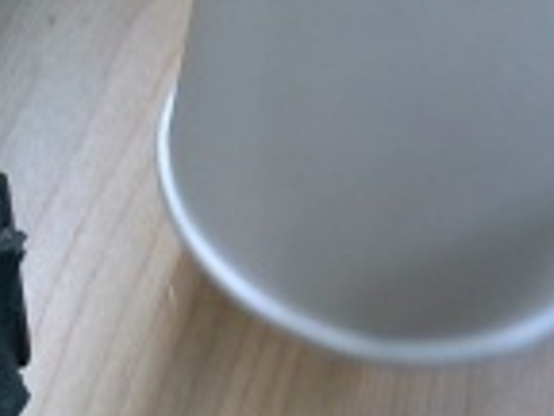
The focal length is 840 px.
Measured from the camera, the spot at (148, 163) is 8 inches away.
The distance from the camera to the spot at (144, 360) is 7 inches.
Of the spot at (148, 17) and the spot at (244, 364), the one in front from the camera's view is the spot at (244, 364).
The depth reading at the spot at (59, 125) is 8 inches.
